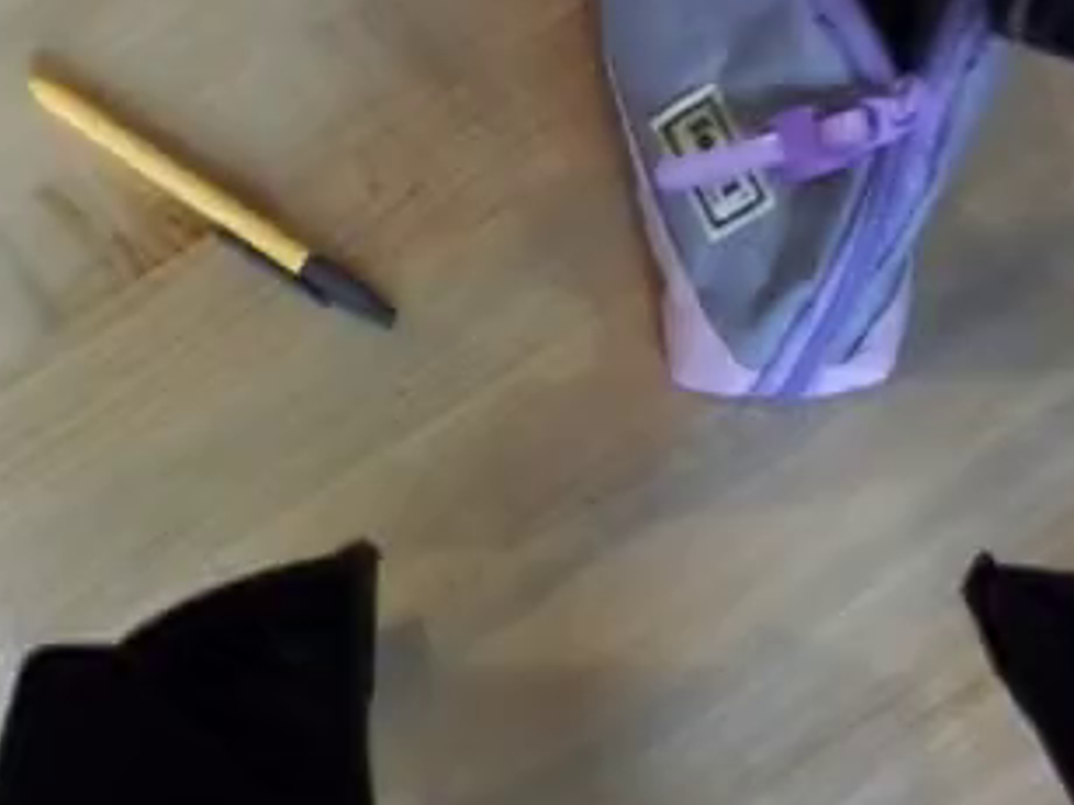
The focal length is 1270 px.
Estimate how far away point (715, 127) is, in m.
0.361
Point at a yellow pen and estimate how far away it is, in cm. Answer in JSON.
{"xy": [334, 288], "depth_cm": 40.4}
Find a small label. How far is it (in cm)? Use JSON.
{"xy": [697, 120], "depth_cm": 36.6}
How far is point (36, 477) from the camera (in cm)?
40.7
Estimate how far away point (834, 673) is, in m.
0.389
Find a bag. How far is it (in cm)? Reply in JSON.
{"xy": [799, 50], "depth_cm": 34.5}
